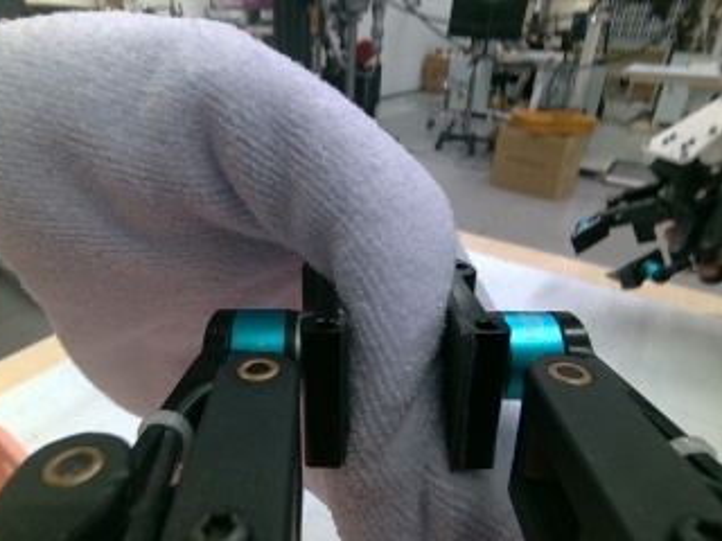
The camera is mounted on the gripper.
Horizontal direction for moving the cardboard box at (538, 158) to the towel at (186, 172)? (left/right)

Left

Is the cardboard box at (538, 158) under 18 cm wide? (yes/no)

No

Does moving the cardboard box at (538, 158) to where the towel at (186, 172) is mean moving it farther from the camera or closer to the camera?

Closer

